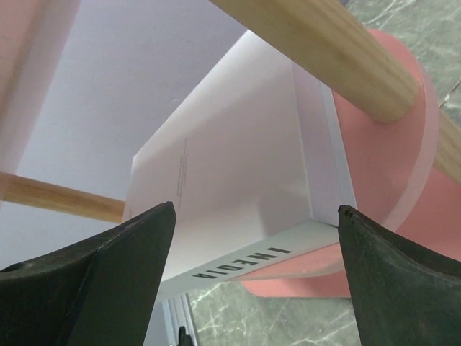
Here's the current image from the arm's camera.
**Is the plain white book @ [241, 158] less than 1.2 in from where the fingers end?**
no

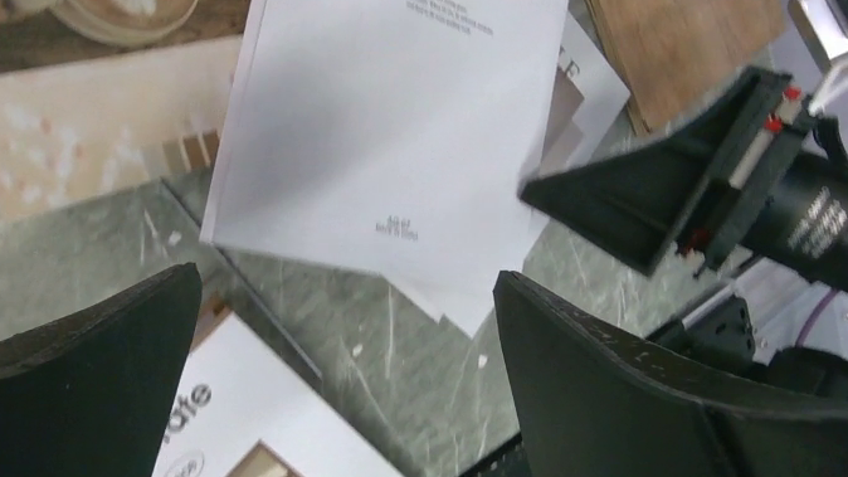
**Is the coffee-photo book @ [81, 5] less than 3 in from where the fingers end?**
no

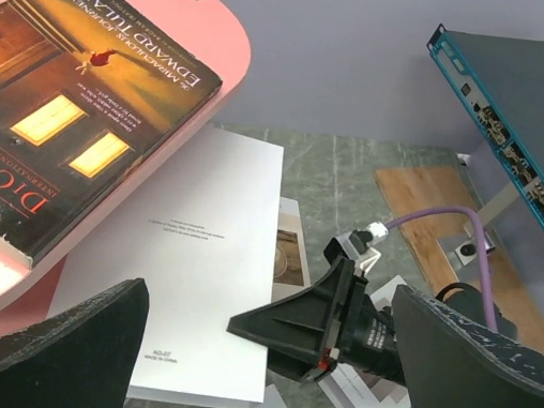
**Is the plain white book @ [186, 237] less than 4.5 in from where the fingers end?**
no

